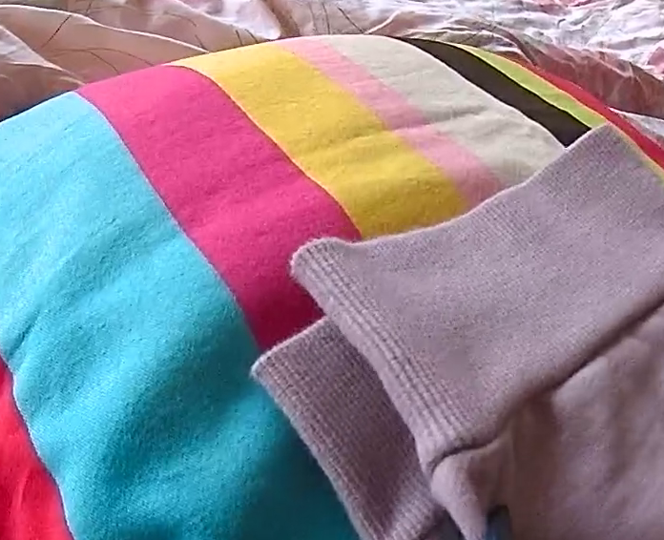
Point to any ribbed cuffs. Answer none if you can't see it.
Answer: <484, 267>
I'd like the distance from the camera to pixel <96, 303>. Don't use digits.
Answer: Sixteen centimetres
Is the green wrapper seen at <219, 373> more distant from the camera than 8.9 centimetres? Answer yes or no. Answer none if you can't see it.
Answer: none
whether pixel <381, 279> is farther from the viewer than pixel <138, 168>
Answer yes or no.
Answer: No
